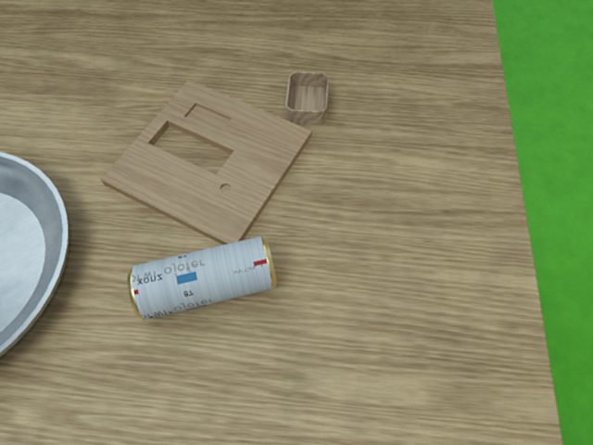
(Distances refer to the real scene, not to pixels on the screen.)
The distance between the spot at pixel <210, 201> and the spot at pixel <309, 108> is 7.1 inches.
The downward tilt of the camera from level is 61°.
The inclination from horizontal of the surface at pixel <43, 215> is 27°.
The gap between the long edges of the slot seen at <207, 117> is 1.0 inches.
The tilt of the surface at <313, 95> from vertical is 90°.
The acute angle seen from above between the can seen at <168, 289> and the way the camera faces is 76°.
